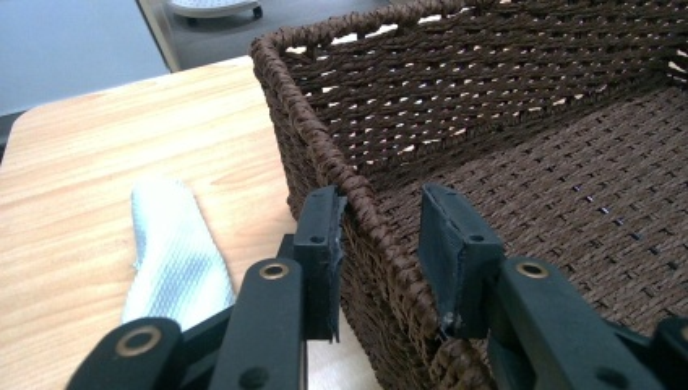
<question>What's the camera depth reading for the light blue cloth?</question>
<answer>Somewhere near 7.6in.</answer>
